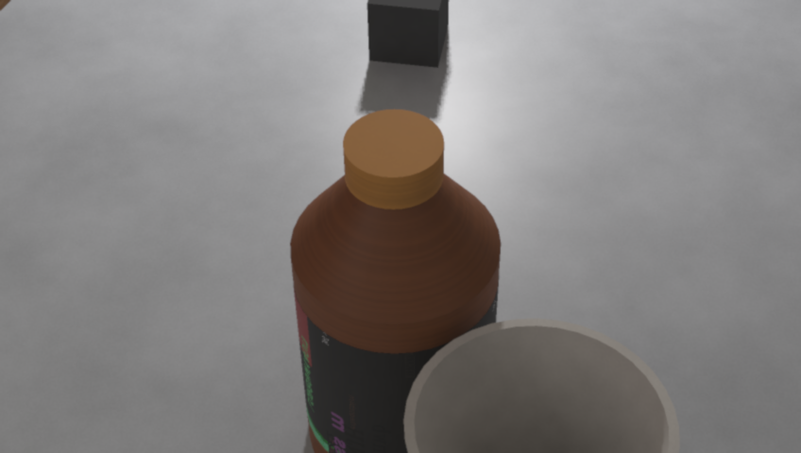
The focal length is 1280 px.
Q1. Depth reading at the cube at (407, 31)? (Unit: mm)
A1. About 613 millimetres.

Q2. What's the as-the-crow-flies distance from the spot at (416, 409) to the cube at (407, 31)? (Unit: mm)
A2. I'd say 281 millimetres.

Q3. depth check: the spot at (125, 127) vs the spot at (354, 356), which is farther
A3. Looks like the spot at (125, 127).

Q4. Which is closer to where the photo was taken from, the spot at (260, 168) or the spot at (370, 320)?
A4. The spot at (370, 320) is nearer.

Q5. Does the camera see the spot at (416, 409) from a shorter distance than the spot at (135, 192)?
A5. Yes.

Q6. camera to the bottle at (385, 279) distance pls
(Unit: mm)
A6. Roughly 383 millimetres.

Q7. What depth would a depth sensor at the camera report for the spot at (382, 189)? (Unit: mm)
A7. The spot at (382, 189) sits about 371 millimetres away.

